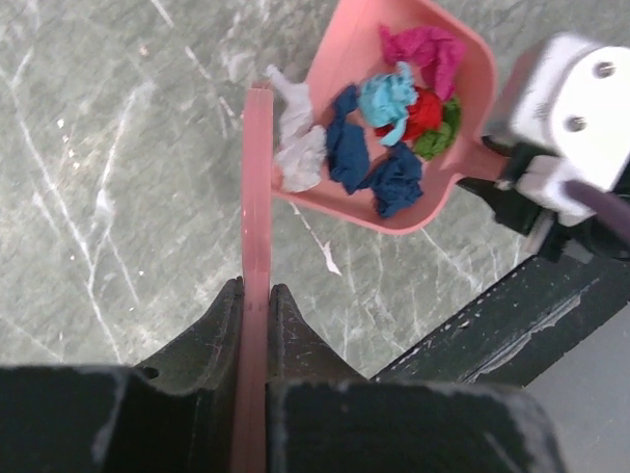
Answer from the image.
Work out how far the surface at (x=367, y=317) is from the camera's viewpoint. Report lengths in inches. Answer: 15.7 in.
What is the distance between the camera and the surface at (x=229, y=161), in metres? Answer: That's 0.333 m.
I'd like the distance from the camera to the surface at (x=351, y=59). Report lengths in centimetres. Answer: That's 30.4 cm.
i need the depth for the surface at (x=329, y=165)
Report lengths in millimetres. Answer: Its depth is about 308 mm.
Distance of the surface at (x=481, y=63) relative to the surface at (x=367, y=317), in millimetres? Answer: Approximately 218 mm.
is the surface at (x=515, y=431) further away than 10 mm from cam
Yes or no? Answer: Yes.
